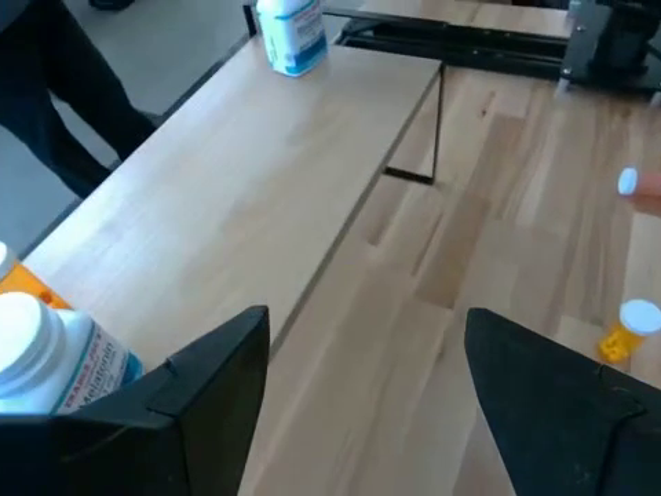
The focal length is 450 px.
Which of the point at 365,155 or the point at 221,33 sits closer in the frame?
the point at 365,155

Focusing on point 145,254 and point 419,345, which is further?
point 419,345

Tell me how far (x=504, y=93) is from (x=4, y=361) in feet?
1.97

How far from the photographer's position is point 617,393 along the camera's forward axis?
2.53 inches

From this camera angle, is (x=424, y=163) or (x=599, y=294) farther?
(x=424, y=163)

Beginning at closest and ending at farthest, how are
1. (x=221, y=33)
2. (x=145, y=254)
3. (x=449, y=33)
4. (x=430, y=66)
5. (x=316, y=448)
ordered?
(x=145, y=254)
(x=316, y=448)
(x=430, y=66)
(x=449, y=33)
(x=221, y=33)

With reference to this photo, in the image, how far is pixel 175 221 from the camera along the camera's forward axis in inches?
12.26

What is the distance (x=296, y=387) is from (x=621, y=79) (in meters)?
0.53

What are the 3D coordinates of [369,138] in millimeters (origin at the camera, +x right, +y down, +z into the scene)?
(29, -82, 333)

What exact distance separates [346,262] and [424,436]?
181mm

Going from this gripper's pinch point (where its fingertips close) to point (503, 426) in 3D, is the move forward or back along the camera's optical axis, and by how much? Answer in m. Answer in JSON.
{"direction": "back", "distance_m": 0.022}

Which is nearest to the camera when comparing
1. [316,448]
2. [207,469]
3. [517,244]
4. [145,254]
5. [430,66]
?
[207,469]

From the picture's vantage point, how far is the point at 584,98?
55.6 cm

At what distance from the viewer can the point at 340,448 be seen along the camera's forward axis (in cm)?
34.4

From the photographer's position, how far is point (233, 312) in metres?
0.26

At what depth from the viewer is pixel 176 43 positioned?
2660 mm

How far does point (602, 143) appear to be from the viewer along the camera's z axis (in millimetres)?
504

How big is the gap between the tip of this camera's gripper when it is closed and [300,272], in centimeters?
16.4

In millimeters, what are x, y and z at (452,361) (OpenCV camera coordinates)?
(103, 96, 375)

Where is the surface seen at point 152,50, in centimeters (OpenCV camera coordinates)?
(-105.2, -116.6, 263.8)

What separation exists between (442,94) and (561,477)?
1.896 feet

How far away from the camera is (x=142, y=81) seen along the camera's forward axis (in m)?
2.43

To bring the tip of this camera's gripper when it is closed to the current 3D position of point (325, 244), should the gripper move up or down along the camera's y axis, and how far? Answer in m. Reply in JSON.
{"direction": "up", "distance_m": 0.022}

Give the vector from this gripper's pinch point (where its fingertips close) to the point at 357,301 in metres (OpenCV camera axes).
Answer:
(0.014, 0.030, 0.315)

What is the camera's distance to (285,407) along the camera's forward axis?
14.58 inches

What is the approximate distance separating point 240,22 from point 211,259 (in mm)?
2819

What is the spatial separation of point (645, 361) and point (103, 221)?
0.43 m
